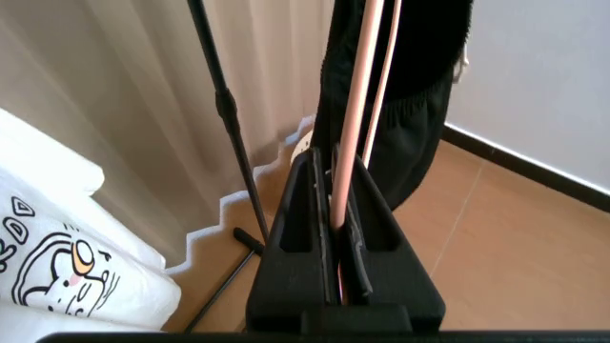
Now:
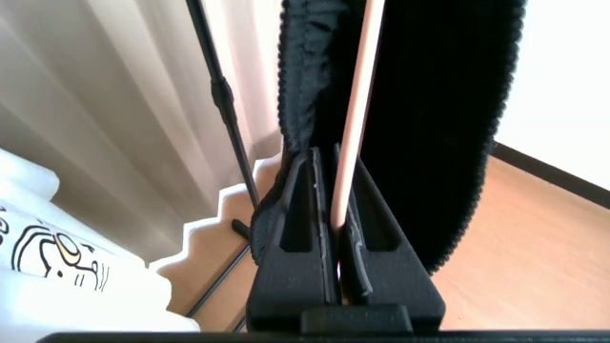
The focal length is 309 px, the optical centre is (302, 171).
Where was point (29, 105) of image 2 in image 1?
[36, 117]
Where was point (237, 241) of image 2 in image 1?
[239, 250]
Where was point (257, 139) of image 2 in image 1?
[256, 146]
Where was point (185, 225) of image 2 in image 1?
[187, 234]
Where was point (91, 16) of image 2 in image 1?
[97, 31]
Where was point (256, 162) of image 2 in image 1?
[256, 169]
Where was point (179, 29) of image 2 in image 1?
[182, 41]
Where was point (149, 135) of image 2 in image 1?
[152, 145]
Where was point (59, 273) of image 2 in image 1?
[65, 283]
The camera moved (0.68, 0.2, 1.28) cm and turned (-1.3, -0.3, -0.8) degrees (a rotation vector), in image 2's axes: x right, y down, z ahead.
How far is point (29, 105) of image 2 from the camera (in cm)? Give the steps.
Same point in image 1: (36, 117)
Lens distortion: small
Without the rotation = (36, 117) rotated by (1.3, 0.3, 0.8) degrees = (38, 106)
Parallax in x = 38 - 29 = 9 px, too small to triangulate
Estimated depth: about 57.1 cm
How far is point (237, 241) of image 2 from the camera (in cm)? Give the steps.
Same point in image 1: (239, 250)
Lens distortion: small
Without the rotation = (239, 250) rotated by (1.3, 0.3, 0.8) degrees = (240, 242)
Parallax in x = 240 - 237 = 3 px, too small to triangulate
Estimated depth: about 124.4 cm
